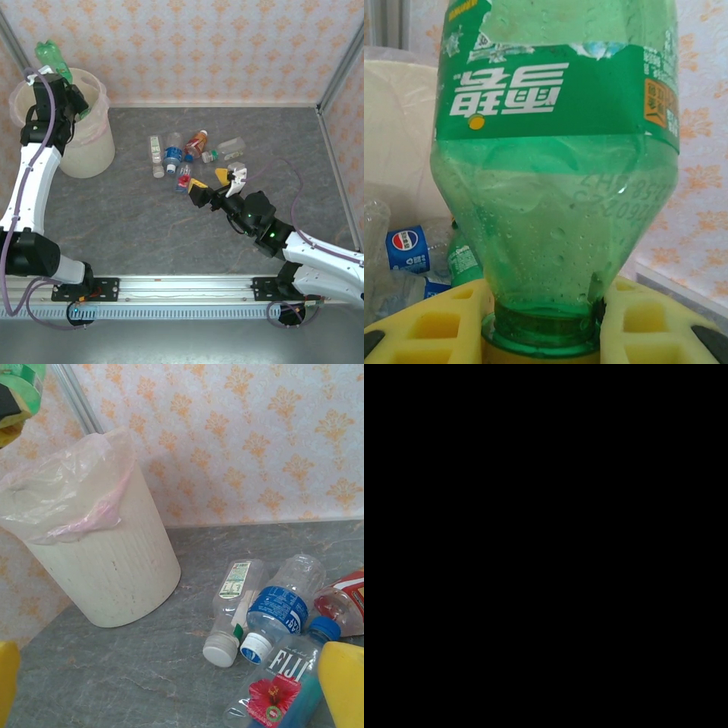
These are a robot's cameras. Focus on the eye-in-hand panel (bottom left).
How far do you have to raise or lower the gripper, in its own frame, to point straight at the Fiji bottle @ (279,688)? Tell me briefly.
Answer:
Just 6.6 inches down.
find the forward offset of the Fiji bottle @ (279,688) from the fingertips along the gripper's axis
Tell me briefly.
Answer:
Still 4.7 inches.
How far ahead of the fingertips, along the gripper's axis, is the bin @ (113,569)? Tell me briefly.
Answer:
13.6 inches or so.
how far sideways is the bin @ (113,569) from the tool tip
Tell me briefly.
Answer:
Estimate: 3.5 inches left.
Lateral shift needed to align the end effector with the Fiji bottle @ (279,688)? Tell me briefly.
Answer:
4.0 inches right or so.
